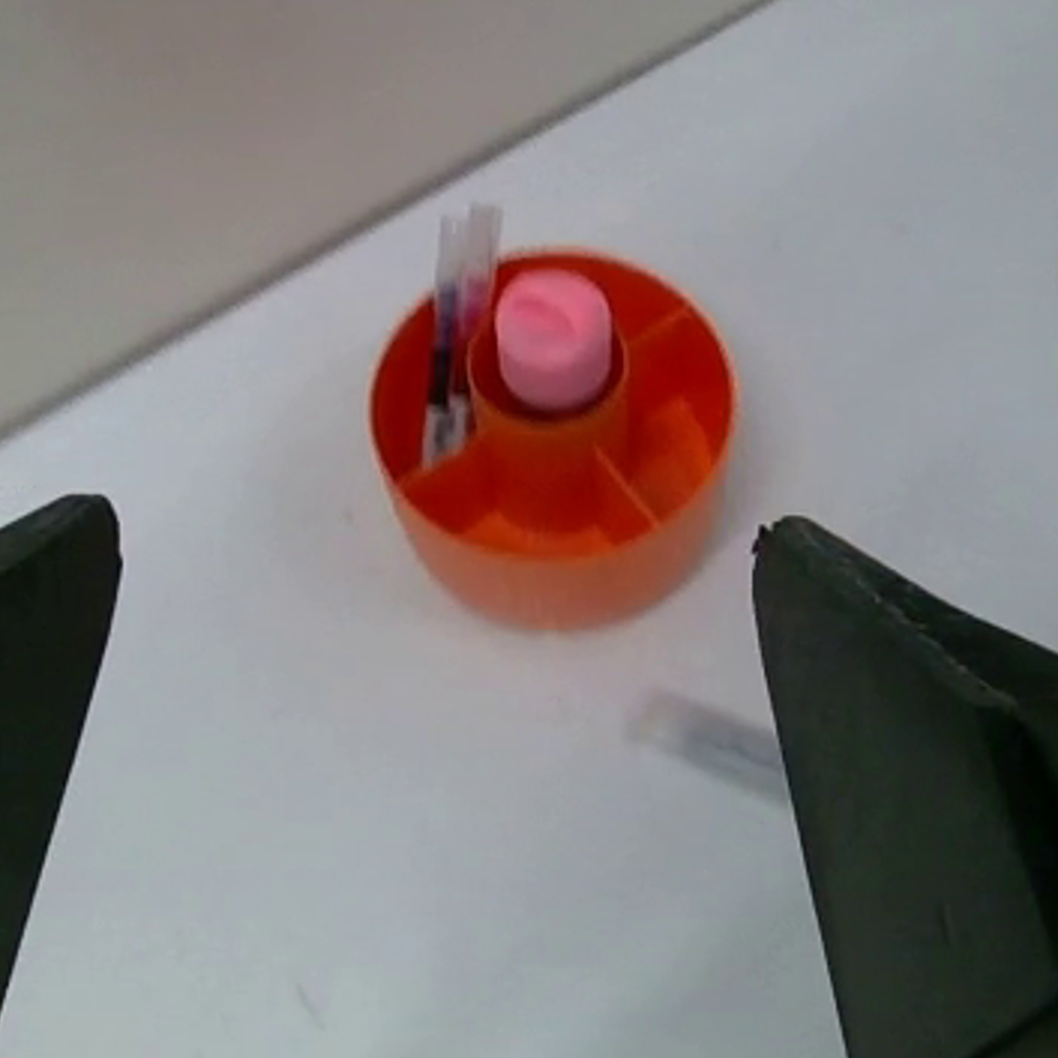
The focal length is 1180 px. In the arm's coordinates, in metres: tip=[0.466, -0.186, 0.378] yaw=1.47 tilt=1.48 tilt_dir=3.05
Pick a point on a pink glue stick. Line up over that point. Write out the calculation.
Pink glue stick: at (552, 337)
Going straight down, the gripper lands at: (536, 972)
Error right in the image ≈ 0.014 m
Error up in the image ≈ 0.186 m
Image right, in the arm's axes = (cos(yaw), sin(yaw)) = (cos(1.47), sin(1.47)) = (0.101, 0.995)
Image up, in the arm's axes = (-sin(yaw), cos(yaw)) = (-0.995, 0.101)
Move = error right × image right + error up × image up = 0.014 × (0.101, 0.995) + 0.186 × (-0.995, 0.101) = (-0.184, 0.033) m
Target = tip + move = (0.466, -0.186) + (-0.184, 0.033) = (0.282, -0.153) m
Distance to move = √((-0.184)² + 0.033²) = 0.187 m
Lined up to begin with (within 0.02 m)? 0.187 ≥ 0.02, so no
